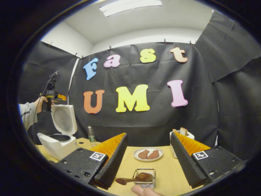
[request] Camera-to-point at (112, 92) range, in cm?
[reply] 96.7 centimetres.
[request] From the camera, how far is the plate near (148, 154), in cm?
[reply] Roughly 47.8 centimetres from the viewpoint.
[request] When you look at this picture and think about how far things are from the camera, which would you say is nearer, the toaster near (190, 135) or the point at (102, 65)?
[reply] The toaster near (190, 135) is closest.
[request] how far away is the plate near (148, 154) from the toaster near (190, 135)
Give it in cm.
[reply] I get 32.0 centimetres.
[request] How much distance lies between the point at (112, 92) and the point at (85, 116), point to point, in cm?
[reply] Best guess: 48.2 centimetres.
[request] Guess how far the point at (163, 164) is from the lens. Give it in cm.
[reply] The camera is 32.4 centimetres from the point at (163, 164).
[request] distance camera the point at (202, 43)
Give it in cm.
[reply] 60.1 centimetres.
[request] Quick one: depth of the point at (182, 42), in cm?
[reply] The point at (182, 42) sits about 94.1 centimetres away.
